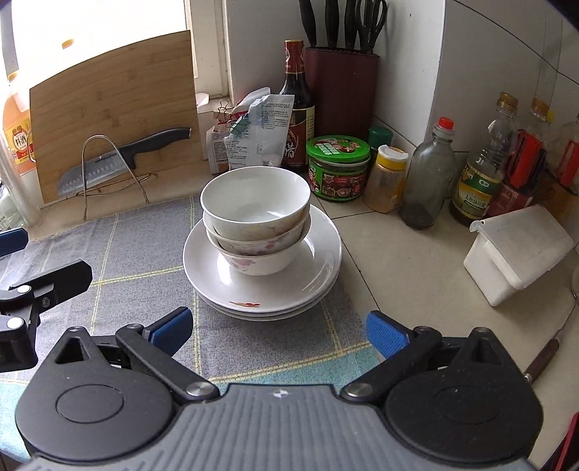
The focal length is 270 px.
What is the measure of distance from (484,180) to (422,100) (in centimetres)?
15.5

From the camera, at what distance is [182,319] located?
0.117m

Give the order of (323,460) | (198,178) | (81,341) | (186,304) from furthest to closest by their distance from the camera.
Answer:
(198,178)
(186,304)
(81,341)
(323,460)

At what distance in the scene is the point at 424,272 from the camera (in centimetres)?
32.4

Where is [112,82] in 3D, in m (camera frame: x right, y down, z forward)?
(-0.293, -0.290, 0.336)

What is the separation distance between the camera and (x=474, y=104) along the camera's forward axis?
275 mm

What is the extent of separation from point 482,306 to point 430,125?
262mm

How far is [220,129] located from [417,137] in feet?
1.120

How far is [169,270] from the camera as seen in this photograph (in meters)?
0.337

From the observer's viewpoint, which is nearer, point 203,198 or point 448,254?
point 203,198

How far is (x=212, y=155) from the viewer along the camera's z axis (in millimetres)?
470

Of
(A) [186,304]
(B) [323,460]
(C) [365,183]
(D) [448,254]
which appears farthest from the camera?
(C) [365,183]

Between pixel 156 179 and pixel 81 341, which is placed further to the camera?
pixel 156 179

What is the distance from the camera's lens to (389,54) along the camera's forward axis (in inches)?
13.18

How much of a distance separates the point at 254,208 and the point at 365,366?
0.687 ft

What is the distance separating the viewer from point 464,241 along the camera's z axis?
1.186 feet

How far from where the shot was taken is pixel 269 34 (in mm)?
380

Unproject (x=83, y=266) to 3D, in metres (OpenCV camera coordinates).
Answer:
(-0.111, 0.010, 0.123)

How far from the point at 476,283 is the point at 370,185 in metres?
0.221

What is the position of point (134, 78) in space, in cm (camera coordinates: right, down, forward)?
(-25.1, -29.2, 34.5)

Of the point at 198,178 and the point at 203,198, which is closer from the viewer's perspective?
the point at 203,198

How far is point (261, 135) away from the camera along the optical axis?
0.418 metres

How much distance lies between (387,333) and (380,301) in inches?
8.17
